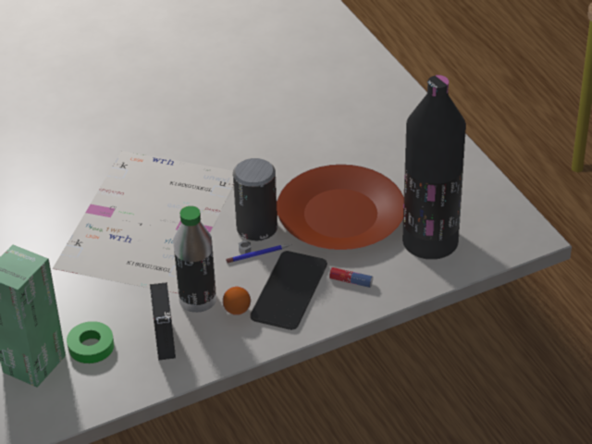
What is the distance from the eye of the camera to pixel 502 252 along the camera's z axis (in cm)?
243.1

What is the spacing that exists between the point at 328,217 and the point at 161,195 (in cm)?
27.9

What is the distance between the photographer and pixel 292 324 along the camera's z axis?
91.14 inches

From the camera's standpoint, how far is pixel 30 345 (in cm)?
218.7

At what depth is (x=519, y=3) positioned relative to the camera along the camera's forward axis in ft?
14.08

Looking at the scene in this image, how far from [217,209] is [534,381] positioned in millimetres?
1031

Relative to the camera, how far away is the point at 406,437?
3.16 meters

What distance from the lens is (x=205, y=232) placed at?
2.27m

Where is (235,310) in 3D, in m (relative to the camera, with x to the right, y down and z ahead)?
(-0.090, 0.131, 2.319)

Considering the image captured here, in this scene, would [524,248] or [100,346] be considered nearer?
[100,346]

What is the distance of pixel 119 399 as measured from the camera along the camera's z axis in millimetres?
2224

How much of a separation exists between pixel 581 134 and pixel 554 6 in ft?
2.33

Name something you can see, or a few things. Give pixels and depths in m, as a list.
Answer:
- phone (289,290): 2.367 m
- battery (351,277): 2.376 m

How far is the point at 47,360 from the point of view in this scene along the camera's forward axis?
2.24 meters

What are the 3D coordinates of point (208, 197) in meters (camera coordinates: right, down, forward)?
(-0.142, -0.040, 2.543)

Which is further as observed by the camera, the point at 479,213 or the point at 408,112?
the point at 408,112

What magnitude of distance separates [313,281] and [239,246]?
139 millimetres

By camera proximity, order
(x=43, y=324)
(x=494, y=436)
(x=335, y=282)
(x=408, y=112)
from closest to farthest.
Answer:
(x=43, y=324), (x=335, y=282), (x=408, y=112), (x=494, y=436)
